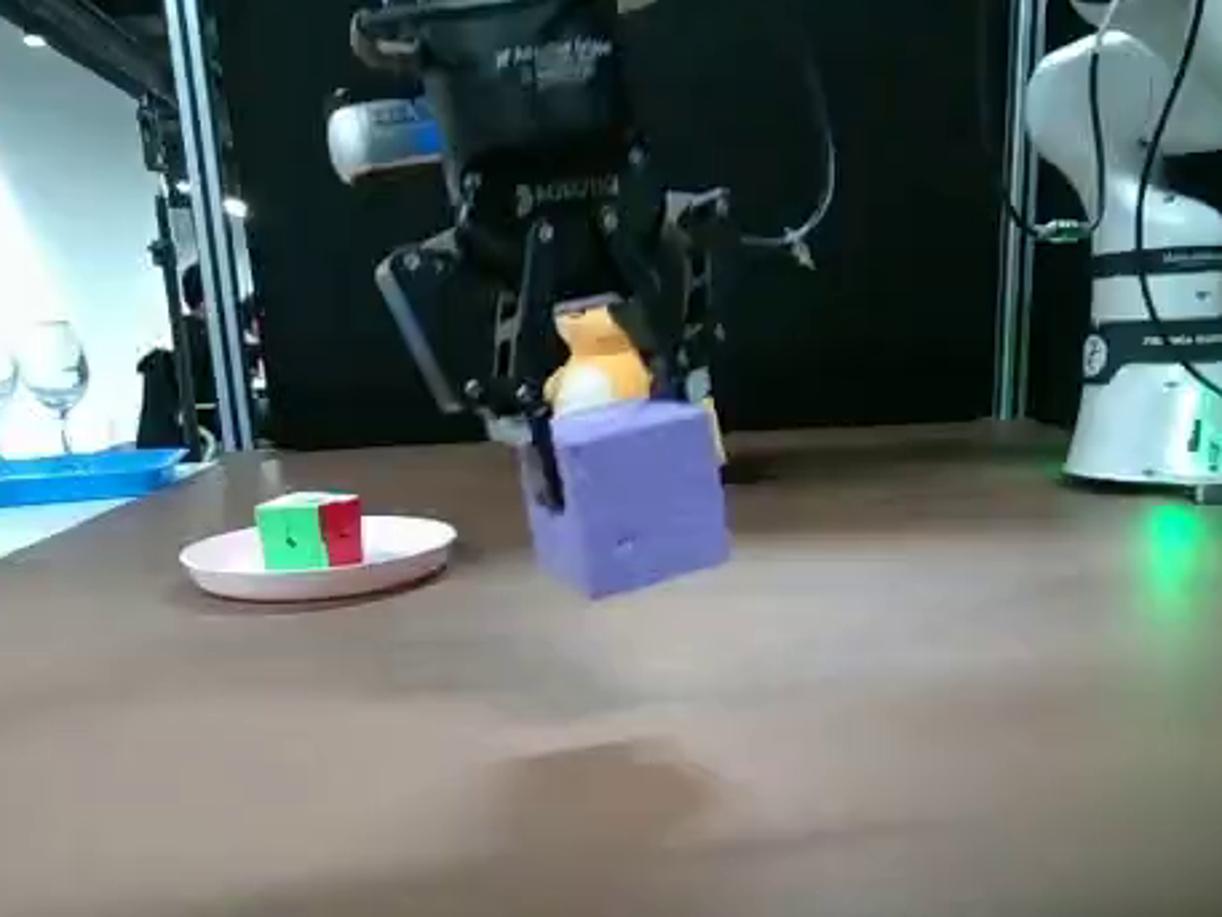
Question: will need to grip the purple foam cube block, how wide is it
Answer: From the image, the width of the purple foam cube block is estimated at 6.8 centimeters.

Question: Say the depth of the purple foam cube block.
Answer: The distance between the camera and the purple foam cube block comes out to 34.1 centimeters.

